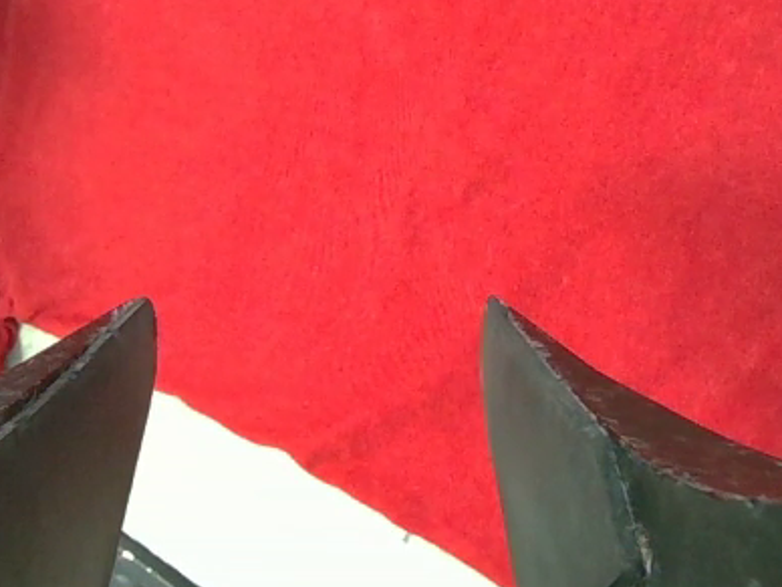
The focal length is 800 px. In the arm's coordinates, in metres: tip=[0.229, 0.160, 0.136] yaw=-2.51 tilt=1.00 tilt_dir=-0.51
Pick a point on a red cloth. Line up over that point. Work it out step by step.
Red cloth: at (329, 59)
Spot straight below the gripper: (540, 277)
Offset right in the picture ~ -0.078 m
Offset up in the picture ~ 0.078 m
Picture right, in the arm's axes = (cos(yaw), sin(yaw)) = (cos(-2.51), sin(-2.51)) = (-0.807, -0.590)
Picture up, in the arm's axes = (-sin(yaw), cos(yaw)) = (0.590, -0.807)
Move = offset right * picture right + offset up * picture up = -0.078 * (-0.807, -0.590) + 0.078 * (0.590, -0.807) = (0.109, -0.017) m
Target = tip + move = (0.229, 0.160) + (0.109, -0.017) = (0.338, 0.143) m
Distance to move = sqrt(0.109**2 + (-0.017)**2) = 0.110 m
Already lined up (within 0.02 m)? 0.110 >= 0.02, so no
